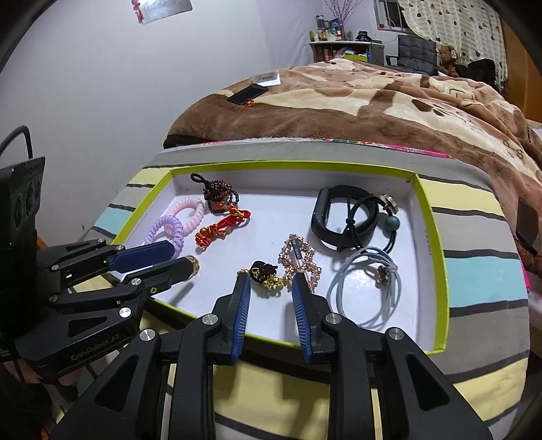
Estimate depth: the spot at pixel (201, 192). (Unit: cm)
23.8 cm
what is distance of the spot at pixel (307, 99) to the camera
(Unit: cm)
57.7 cm
The spot at pixel (172, 238) — depth? (Unit: cm)
19.9 cm
I want the one farther from the camera, the spot at pixel (394, 292) or the spot at pixel (316, 268).
the spot at pixel (316, 268)
Tell me whether the spot at pixel (223, 135) is closer to the camera than the spot at pixel (350, 255).
no
Could you work out the distance between the spot at pixel (307, 99) and the spot at pixel (172, 238)? (Unit: cm)
61.3 cm
